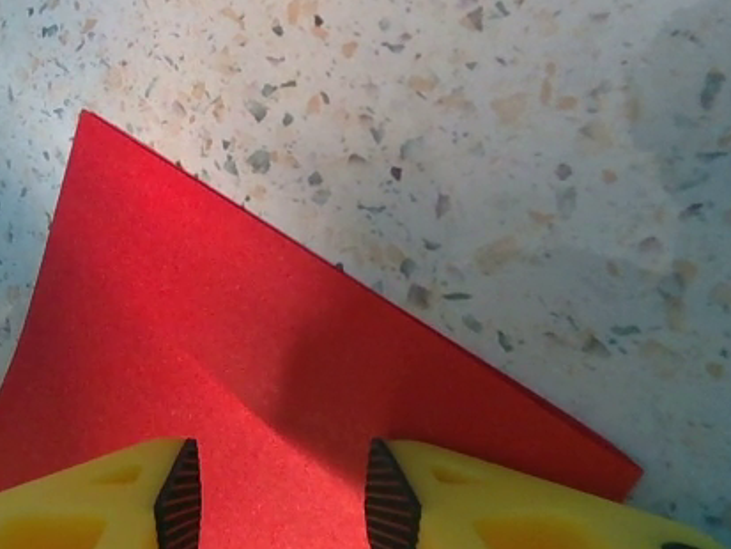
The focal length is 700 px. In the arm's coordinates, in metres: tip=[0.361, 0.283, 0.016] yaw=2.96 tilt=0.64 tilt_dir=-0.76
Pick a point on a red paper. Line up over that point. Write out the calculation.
Red paper: at (184, 319)
Spot straight below the gripper: (312, 452)
Gap right in the image ~ -0.023 m
Gap up in the image ~ 0.016 m
Image right, in the arm's axes = (cos(yaw), sin(yaw)) = (cos(2.96), sin(2.96)) = (-0.984, 0.181)
Image up, in the arm's axes = (-sin(yaw), cos(yaw)) = (-0.181, -0.984)
Move = gap right * image right + gap up * image up = -0.023 * (-0.984, 0.181) + 0.016 * (-0.181, -0.984) = (0.020, -0.020) m
Goal = tip + move = (0.361, 0.283) + (0.020, -0.020) = (0.381, 0.263) m
Distance to move = sqrt(0.020**2 + (-0.020)**2) = 0.028 m
Lined up to begin with (within 0.02 m)? 0.028 >= 0.02, so no
